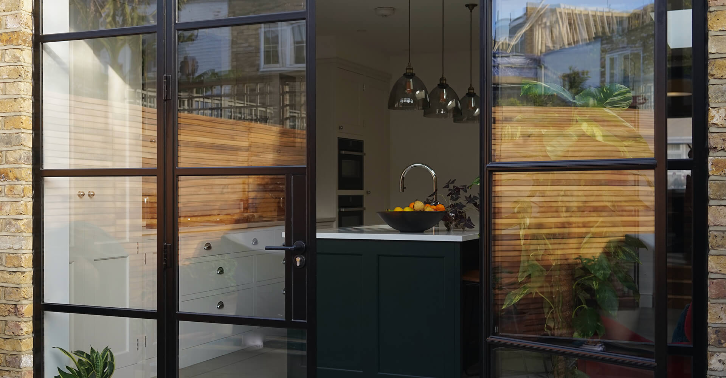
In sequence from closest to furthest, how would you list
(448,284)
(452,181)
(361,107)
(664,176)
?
(664,176)
(448,284)
(452,181)
(361,107)

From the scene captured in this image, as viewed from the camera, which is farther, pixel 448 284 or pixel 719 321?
pixel 448 284

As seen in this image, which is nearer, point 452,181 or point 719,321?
point 719,321

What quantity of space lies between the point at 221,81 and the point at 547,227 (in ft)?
4.90

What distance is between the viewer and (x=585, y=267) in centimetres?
228

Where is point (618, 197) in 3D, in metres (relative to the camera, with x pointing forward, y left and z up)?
(2.20, -0.89, -0.03)

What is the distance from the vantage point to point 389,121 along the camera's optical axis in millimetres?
7859

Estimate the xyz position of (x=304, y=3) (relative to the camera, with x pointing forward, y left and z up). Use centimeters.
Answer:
(260, 24, 76)

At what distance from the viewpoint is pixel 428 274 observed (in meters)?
3.77

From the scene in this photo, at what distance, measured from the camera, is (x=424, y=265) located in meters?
3.78

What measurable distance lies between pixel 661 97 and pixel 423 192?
5405 millimetres

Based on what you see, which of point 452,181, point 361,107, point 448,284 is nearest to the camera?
point 448,284

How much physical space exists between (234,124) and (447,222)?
2033mm

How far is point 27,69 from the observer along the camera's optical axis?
119 inches

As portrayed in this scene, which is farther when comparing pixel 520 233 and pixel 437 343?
pixel 437 343

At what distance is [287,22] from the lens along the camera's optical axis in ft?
8.64

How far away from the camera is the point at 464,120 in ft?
17.8

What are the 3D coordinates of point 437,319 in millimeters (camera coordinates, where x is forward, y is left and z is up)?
(3729, -442, -770)

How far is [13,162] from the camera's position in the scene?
9.87 feet

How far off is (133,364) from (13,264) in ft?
2.51

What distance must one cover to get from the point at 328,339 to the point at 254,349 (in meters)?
1.35

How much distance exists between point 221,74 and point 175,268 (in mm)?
887

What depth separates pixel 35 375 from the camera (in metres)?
3.06
